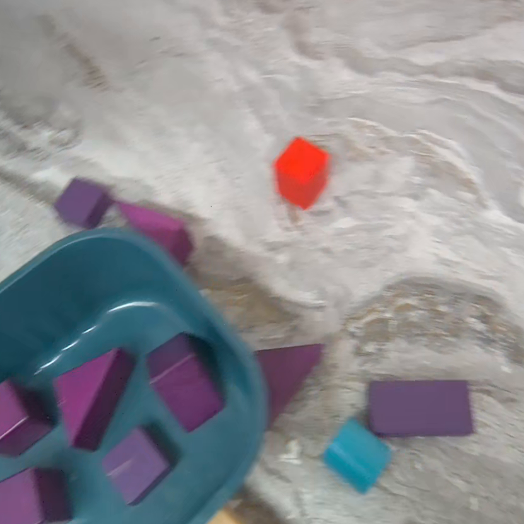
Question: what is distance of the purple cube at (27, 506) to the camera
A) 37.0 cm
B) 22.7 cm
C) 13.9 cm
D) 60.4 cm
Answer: B)

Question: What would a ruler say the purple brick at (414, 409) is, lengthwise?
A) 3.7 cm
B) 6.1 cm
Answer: B)

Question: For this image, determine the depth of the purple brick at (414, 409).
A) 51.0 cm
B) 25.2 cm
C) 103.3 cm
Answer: B)

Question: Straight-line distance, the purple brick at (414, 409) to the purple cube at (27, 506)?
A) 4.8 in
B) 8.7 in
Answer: B)

